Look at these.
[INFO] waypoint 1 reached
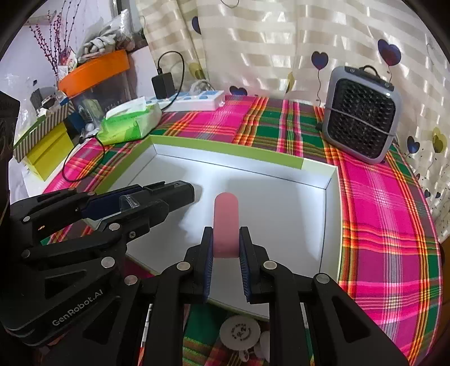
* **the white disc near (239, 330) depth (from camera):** 3.3 in
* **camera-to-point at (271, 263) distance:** 3.1 in
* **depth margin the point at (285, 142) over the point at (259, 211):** 3.1 in
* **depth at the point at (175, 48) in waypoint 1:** 12.8 in
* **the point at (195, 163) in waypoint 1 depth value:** 8.7 in
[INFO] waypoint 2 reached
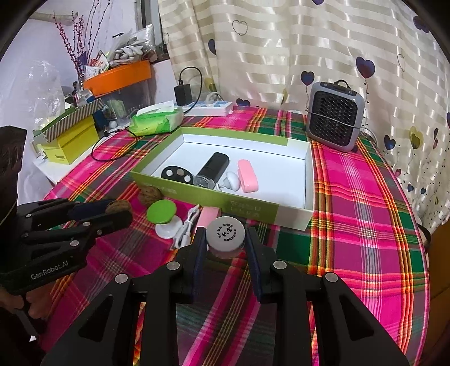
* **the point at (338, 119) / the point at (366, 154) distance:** 5.0 in
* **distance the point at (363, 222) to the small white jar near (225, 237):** 7.7 in
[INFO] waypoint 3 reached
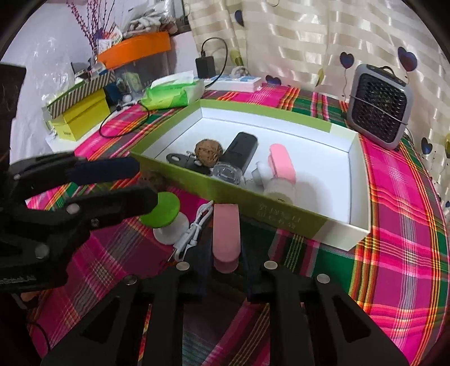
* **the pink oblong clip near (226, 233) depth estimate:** 4.3 in
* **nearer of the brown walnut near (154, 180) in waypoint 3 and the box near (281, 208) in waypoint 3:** the box
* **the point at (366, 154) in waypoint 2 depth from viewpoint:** 11.7 in
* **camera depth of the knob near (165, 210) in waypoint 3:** 4.9 in
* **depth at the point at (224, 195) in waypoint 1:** 5.1 in
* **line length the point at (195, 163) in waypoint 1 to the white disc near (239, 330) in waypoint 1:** 7.5 in
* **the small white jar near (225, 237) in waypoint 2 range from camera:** 4.4 in
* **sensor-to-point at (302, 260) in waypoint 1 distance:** 5.0 in
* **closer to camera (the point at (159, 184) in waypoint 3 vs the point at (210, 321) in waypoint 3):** the point at (210, 321) in waypoint 3
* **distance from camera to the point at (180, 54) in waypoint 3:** 18.5 in
